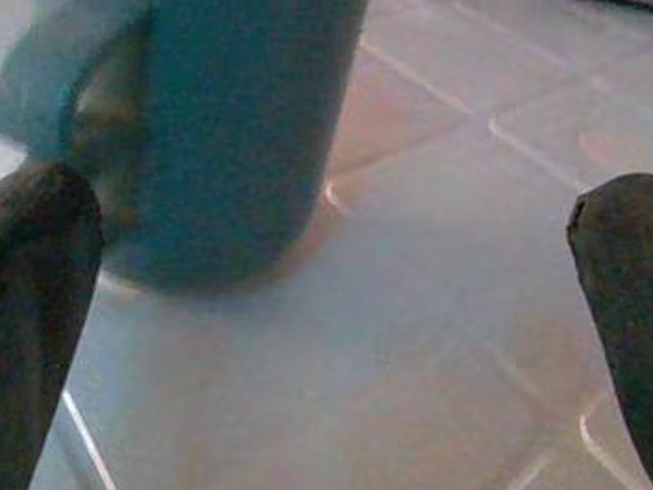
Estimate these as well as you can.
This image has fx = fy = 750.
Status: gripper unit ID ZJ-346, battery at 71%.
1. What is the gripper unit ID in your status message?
ZJ-346
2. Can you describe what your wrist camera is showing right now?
A blurry blue-green mug with a handle on its left side stands on a surface of pale, greyish tiles with light lines between them. Two dark gripper fingers reach in from the left and right edges of the view. The top of the mug is cut off by the edge of the photo.
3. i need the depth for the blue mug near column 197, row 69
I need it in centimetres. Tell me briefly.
Roughly 15 cm from the viewpoint.
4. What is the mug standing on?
A tiled surface
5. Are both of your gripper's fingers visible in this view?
Yes, one dark finger shows at the left edge and another at the right.
